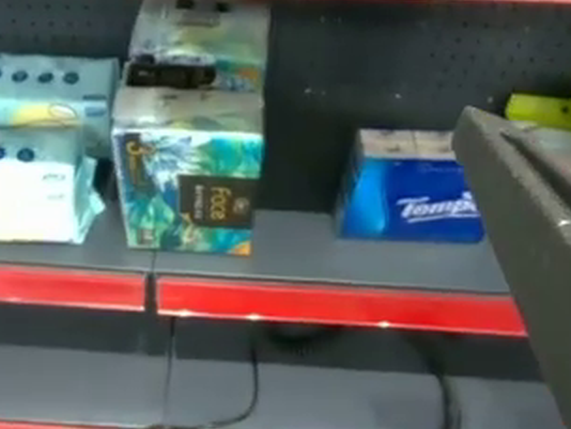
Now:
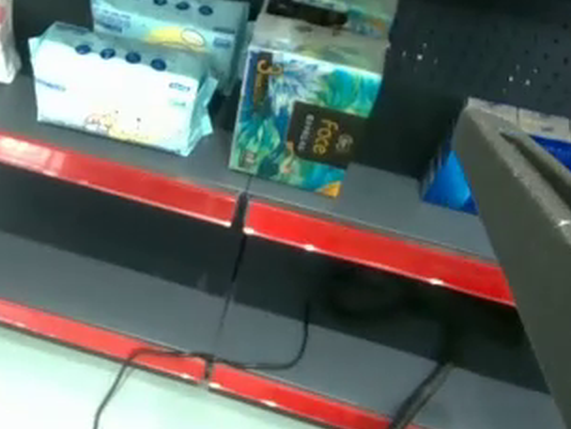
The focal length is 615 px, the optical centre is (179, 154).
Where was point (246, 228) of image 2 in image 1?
[161, 309]
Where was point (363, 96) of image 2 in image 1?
[248, 158]
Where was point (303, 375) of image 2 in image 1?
[264, 422]
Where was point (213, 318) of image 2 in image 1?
[157, 384]
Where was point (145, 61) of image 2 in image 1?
[11, 154]
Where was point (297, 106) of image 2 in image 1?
[182, 179]
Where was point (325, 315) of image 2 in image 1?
[273, 348]
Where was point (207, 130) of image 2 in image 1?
[98, 208]
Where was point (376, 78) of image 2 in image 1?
[257, 138]
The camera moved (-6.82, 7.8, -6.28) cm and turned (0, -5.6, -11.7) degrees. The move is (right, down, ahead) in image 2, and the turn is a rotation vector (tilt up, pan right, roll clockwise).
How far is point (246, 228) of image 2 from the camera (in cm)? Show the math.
Same point in image 1: (161, 309)
Lens distortion: small
Without the rotation = (161, 309) rotated by (0, 5.6, 11.7) degrees = (190, 308)
Disparity in y = 308 - 228 = 80 px
Pixels from centre = 308 - 154 = 154 px
Depth = (focal length * move down - pixels from centre * move ahead) / disparity = (615 * 7.8 - 154 * (-6.28)) / 80 = (4797 - (-967.12)) / 80 = 5764.12 / 80 = 72.1 cm
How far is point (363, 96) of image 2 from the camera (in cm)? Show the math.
Same point in image 1: (248, 158)
Lens distortion: small
Without the rotation = (248, 158) rotated by (0, 5.6, 11.7) degrees = (307, 178)
Disparity in y = 178 - 96 = 82 px
Pixels from centre = 178 - 154 = 24 px
Depth = (focal length * move down - pixels from centre * move ahead) / disparity = (615 * 7.8 - 24 * (-6.28)) / 82 = (4797 - (-150.72)) / 82 = 4947.72 / 82 = 60.3 cm
